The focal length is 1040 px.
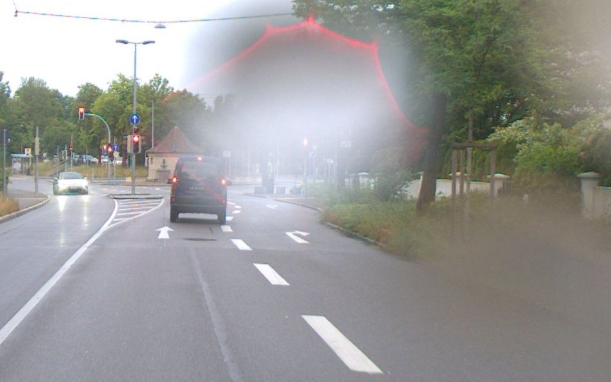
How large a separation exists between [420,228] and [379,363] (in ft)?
40.5

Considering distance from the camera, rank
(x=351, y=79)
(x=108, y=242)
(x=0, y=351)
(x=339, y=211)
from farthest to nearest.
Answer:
(x=351, y=79), (x=339, y=211), (x=108, y=242), (x=0, y=351)

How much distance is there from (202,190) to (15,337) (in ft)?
64.4

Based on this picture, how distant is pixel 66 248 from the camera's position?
18.8 meters

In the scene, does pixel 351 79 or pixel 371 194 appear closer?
pixel 371 194

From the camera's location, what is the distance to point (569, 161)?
2542 cm

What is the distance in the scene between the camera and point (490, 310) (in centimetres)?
1223

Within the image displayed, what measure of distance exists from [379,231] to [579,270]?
6710 millimetres

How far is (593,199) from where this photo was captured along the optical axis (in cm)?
2479

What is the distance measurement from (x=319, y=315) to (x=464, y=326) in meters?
1.46

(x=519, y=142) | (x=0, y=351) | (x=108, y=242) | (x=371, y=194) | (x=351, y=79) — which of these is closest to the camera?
(x=0, y=351)

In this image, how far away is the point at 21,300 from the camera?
11.5 metres

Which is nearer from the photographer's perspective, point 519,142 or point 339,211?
point 339,211

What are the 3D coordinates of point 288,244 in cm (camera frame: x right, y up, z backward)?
(-35, -103, -2117)

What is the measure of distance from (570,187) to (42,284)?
15599 millimetres

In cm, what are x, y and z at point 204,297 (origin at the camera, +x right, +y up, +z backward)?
(-116, -117, -1202)

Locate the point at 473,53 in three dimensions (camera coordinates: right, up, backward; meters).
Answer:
(3.38, 2.67, -21.57)

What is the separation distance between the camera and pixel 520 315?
469 inches

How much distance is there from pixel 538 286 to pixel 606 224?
8.06m

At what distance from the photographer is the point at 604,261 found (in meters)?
18.4

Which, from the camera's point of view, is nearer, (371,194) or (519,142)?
(371,194)

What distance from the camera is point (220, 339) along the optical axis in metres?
9.25

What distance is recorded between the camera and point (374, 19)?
72.9ft
